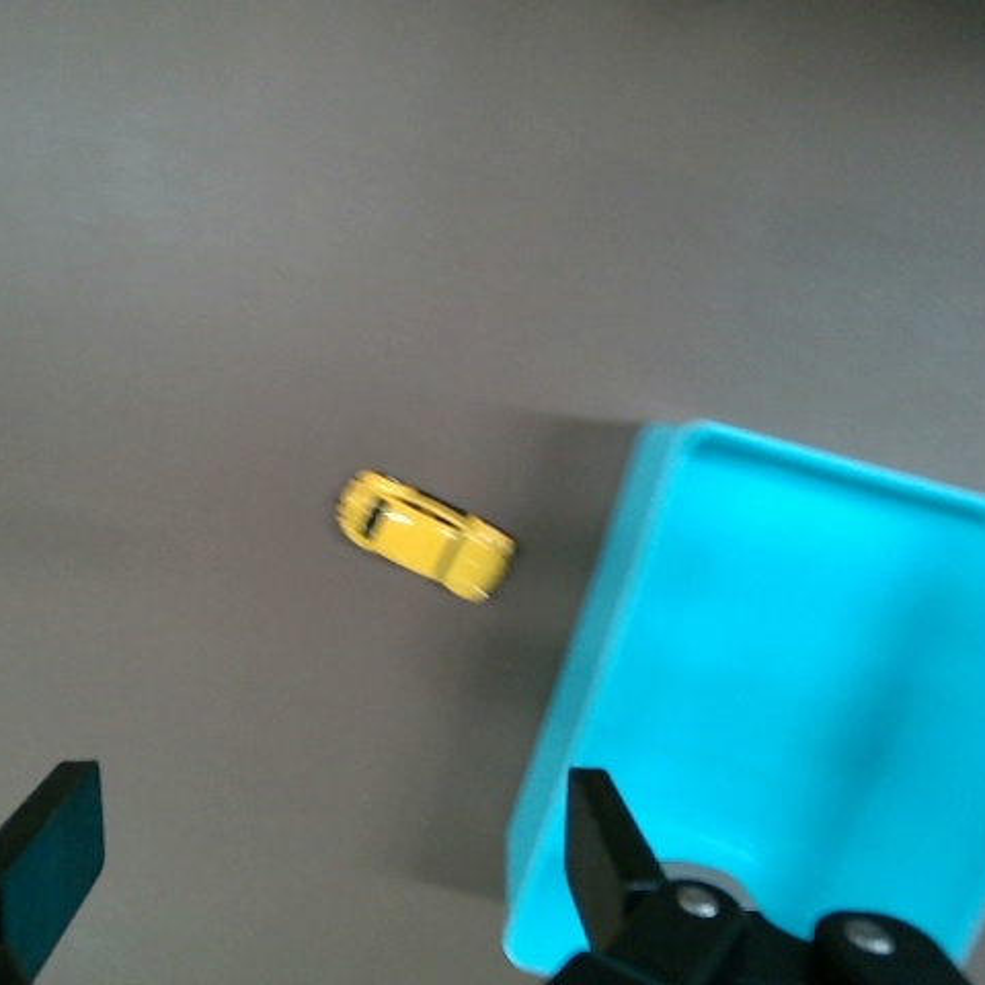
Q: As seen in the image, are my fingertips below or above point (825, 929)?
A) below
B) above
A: B
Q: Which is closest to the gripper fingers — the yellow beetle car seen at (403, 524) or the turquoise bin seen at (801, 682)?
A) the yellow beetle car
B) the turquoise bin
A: A
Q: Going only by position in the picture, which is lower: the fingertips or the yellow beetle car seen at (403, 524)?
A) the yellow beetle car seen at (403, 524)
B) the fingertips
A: B
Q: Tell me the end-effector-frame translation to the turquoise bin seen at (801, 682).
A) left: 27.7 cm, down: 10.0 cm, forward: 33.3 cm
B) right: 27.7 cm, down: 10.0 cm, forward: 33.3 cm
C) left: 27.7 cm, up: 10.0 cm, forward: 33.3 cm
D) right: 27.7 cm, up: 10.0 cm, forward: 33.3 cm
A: B
